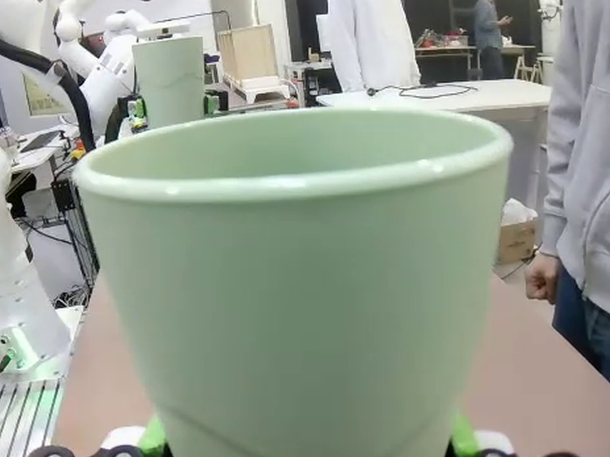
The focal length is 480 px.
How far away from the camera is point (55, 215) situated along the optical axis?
230.5cm

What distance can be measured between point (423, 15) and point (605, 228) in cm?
559.3

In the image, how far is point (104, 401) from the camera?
493 mm

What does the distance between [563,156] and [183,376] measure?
79.3cm

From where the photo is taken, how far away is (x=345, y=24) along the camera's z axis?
6.539 feet

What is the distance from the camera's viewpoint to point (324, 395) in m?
0.064

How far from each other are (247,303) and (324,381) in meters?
0.016

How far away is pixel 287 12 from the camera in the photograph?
543.6 centimetres

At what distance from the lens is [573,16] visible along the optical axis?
58.2cm

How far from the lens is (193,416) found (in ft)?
0.234

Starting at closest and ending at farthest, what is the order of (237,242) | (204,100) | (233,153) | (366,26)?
(237,242)
(233,153)
(204,100)
(366,26)

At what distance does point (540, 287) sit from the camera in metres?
0.764

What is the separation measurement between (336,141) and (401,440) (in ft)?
0.235

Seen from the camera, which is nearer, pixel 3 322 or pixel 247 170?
pixel 247 170

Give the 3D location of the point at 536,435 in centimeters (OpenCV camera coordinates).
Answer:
(22.6, 19.6, 39.1)

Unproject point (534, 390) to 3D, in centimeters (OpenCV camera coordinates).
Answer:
(24.5, 16.9, 44.4)

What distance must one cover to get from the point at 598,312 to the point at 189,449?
2.145 ft

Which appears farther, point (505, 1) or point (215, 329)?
point (505, 1)

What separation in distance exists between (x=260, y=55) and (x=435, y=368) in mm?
2462

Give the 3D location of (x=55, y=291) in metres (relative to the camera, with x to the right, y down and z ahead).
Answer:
(-1.370, 0.345, 2.358)

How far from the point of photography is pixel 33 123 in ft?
10.519

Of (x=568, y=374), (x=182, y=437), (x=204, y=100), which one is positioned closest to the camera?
(x=182, y=437)

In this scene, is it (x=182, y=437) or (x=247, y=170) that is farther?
(x=247, y=170)
